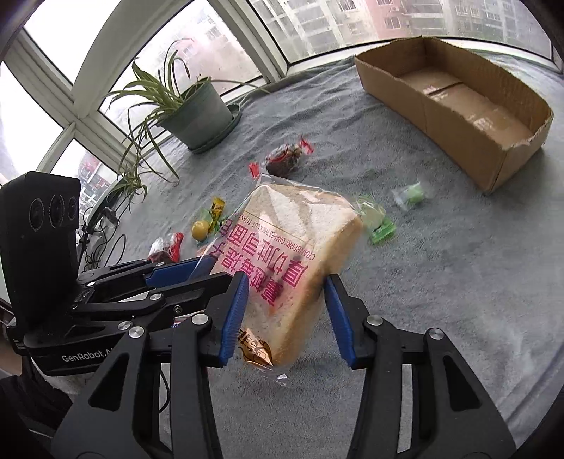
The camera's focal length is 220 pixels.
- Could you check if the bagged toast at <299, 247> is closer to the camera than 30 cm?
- Yes.
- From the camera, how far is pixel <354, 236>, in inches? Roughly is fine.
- I'd say 5 in.
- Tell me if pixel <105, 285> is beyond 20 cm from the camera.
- No.
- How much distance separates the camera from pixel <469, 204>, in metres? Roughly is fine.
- 0.14 m, roughly.
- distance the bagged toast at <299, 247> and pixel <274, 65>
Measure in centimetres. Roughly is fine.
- About 45 cm, straight-line.
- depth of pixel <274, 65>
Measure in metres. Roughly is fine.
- Close to 0.39 m.
